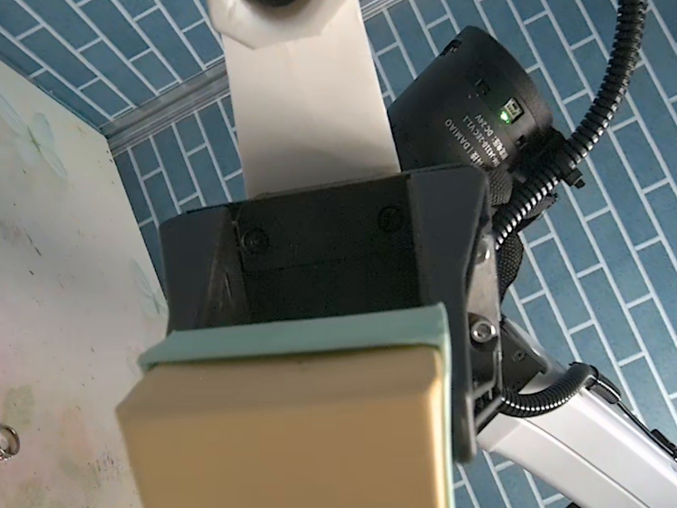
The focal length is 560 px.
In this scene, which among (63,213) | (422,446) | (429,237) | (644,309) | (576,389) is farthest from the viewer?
(644,309)

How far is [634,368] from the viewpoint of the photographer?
0.76 meters

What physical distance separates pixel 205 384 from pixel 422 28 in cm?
81.4

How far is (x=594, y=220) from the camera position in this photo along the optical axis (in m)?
0.78

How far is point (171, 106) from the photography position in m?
0.83

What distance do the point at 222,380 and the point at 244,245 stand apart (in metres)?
0.07

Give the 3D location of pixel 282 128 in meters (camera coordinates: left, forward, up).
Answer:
(0.014, 0.137, 0.028)

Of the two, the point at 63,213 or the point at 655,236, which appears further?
the point at 655,236

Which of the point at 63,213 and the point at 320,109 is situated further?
the point at 63,213

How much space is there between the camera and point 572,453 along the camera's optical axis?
0.31 m

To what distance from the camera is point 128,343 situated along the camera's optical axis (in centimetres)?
61.6

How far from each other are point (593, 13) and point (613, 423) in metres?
0.65

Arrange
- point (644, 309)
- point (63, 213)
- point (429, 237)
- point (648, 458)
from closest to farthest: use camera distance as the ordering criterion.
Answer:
point (429, 237) → point (648, 458) → point (63, 213) → point (644, 309)

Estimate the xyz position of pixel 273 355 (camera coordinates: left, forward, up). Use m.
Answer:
(0.010, 0.080, -0.014)

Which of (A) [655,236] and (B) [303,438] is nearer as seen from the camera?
(B) [303,438]

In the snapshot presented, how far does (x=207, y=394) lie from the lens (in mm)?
75

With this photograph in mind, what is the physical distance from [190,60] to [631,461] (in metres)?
0.71

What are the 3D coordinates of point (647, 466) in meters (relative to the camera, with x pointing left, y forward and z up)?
(-0.178, 0.320, -0.116)

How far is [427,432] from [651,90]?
0.86 metres

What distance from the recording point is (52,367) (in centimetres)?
46.0

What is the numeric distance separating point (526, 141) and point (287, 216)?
10.4 cm

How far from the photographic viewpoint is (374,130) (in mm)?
139

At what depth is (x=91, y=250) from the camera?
626 millimetres
